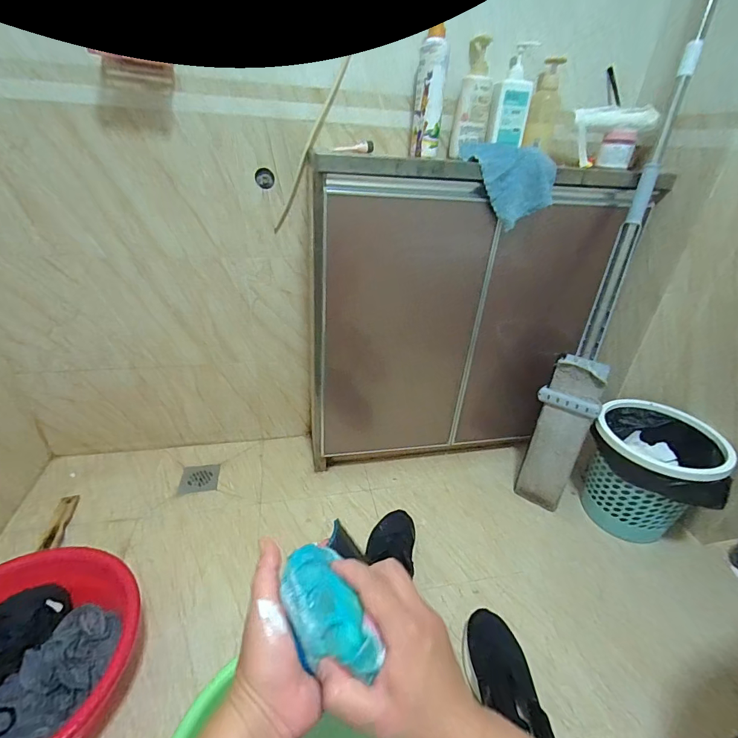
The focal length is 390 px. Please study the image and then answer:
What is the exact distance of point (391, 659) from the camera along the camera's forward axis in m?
0.276

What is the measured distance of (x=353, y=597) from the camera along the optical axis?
1.008 ft

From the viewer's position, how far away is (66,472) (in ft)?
3.445

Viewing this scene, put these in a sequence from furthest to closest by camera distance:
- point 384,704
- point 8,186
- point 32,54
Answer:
point 8,186, point 32,54, point 384,704

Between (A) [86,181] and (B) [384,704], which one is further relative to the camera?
(A) [86,181]

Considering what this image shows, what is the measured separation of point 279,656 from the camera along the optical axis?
28.5 cm

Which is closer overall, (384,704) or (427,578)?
(384,704)

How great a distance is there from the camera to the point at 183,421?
1.148 metres

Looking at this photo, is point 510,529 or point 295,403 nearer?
point 510,529

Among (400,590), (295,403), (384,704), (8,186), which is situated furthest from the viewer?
(295,403)

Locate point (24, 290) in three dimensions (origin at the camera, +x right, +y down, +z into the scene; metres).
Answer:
(-0.776, -0.177, 0.883)

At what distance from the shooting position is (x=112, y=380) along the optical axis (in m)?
1.034

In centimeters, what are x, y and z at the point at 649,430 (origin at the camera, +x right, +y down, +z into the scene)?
(71.8, 15.7, 100.4)

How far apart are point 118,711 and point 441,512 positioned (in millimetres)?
736

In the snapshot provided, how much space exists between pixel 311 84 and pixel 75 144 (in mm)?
489

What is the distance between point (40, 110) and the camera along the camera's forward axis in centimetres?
74.8

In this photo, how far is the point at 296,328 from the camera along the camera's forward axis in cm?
107.4

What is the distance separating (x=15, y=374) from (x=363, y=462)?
0.899 meters

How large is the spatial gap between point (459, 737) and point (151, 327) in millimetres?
1010

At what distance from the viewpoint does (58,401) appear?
3.351 feet

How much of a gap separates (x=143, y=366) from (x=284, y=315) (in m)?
0.394

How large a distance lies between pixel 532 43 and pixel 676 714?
128.1cm

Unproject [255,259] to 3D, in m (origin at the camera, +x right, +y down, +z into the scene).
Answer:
(-0.276, -0.267, 0.956)
